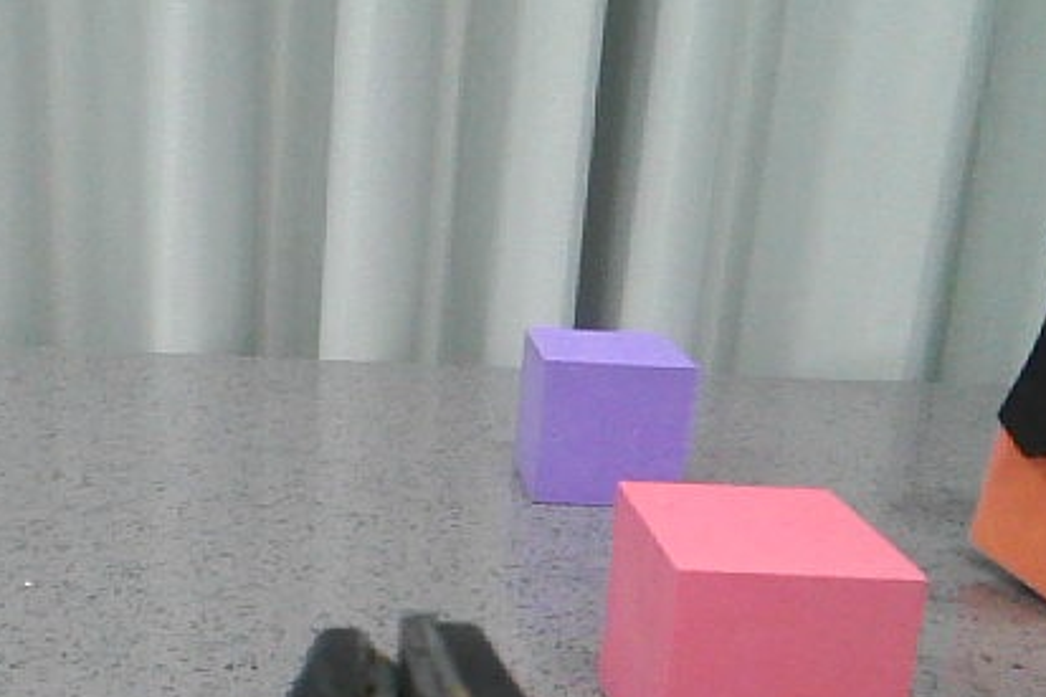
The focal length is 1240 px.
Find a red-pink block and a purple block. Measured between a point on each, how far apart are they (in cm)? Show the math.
Red-pink block: pixel (763, 619), depth ≈ 29.3 cm
Purple block: pixel (606, 394), depth ≈ 49.0 cm
Offset in the image plane ≈ 5.8 cm
Depth offset = 49.0 - 29.3 = 19.7 cm
Distance = √(offset in the image plane² + depth offset²) = √(5.8² + 19.7²) = 20.5 cm
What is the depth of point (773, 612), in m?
0.293
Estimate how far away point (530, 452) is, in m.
0.510
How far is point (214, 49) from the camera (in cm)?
68.0
